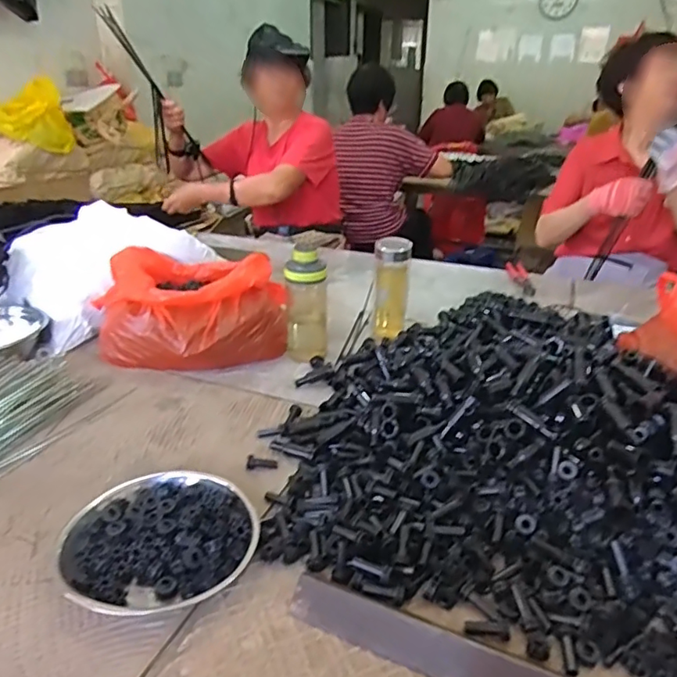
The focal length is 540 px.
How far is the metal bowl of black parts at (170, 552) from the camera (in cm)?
54.6
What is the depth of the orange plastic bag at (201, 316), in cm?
95.1
